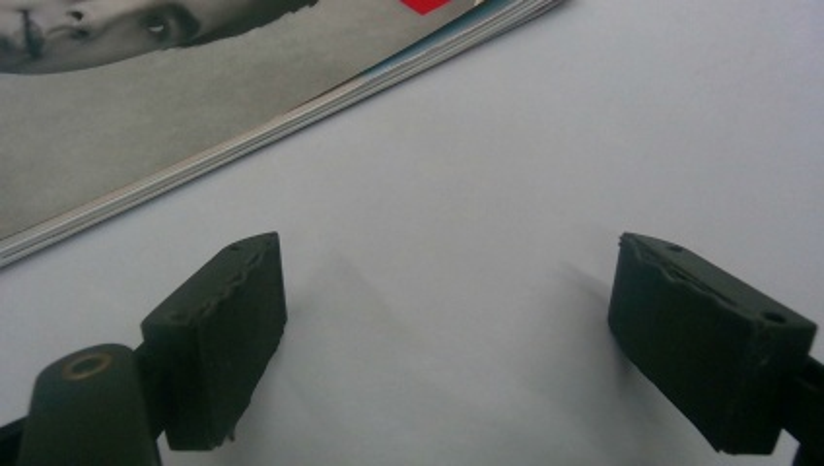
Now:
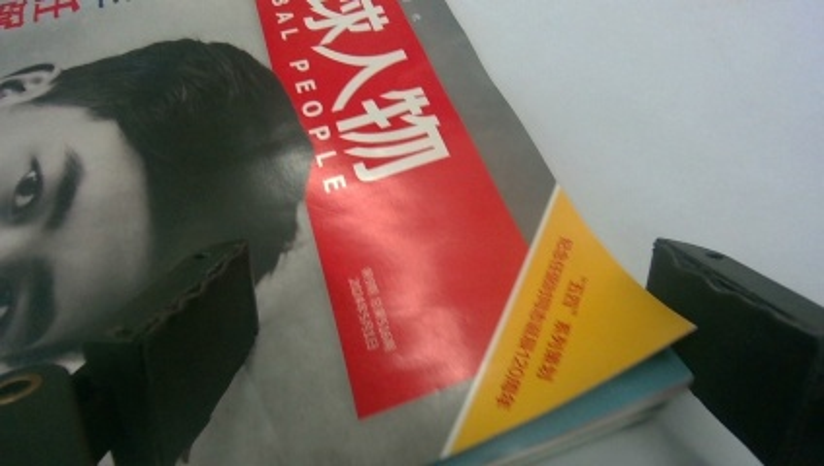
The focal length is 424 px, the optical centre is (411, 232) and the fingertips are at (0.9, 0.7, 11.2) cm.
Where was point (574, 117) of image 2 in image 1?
out of view
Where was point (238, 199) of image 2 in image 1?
[197, 25]
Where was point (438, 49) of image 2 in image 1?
out of view
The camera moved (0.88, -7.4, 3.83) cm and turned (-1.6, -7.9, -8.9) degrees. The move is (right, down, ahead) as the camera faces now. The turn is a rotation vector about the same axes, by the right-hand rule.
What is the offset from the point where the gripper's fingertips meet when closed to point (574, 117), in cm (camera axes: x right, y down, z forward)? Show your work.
Same point in image 1: out of view, so can't triangulate
Depth by eye ≈ 12.7 cm
Right of the camera = (x - centre x) · depth / focal length = (574 - 411) · 12.7 / 424 = 4.9 cm
Down from the camera = (y - centre y) · depth / focal length = (117 - 232) · 12.7 / 424 = -3.4 cm
Offset = (right, down, depth) - fingertips = (4.9, -3.4, 12.7) - (0.9, 0.7, 11.2) = (4.0, -4.1, 1.5) cm
Between the fingers? no
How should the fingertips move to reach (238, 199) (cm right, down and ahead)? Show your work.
Same point in image 1: (197, 25)
Lens distortion: small
Without the rotation = (197, 25) rotated by (1.6, 7.9, 8.9) degrees = (297, -4)
Shift in y = -4 - 199 = -203 px
Pixels from centre = -4 - 232 = -236 px
Depth = (focal length · move down - pixels from centre · move ahead) / shift = (424 · (-7.4) - (-236) · 3.83) / (-203) = (-3137.6 - (-903.88)) / (-203) = -2233.72 / (-203) = 11.0 cm
Right of the camera = (x - centre x) · depth / focal length = (238 - 411) · 11.0 / 424 = -4.5 cm
Down from the camera = (y - centre y) · depth / focal length = (199 - 232) · 11.0 / 424 = -0.9 cm
Offset = (right, down, depth) - fingertips = (-4.5, -0.9, 11.0) - (0.9, 0.7, 11.2) = (-5.4, -1.6, -0.2) cm
Between the fingers? no
